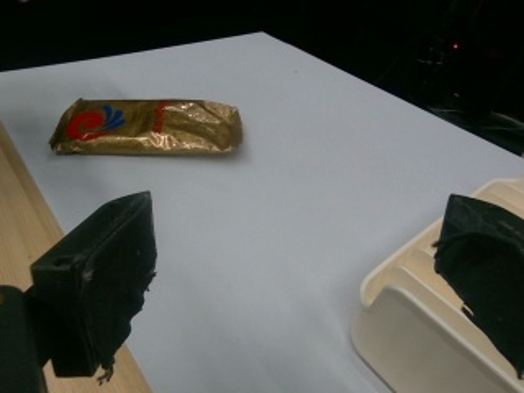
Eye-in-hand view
Length of the packet @ (151, 126) (longest side)?
Answer:
~19.7 cm
